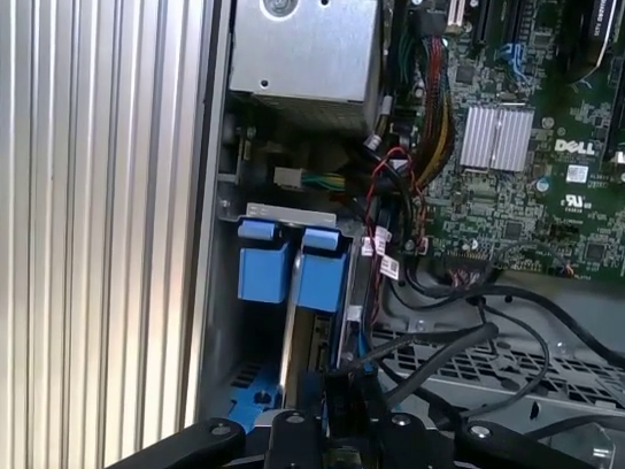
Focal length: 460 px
The distance from the camera to the spot at (112, 268) is forty centimetres.
From the look of it, the spot at (188, 124) is thirty-eight centimetres from the camera.
The image puts the spot at (138, 121) at a depth of thirty-nine centimetres.
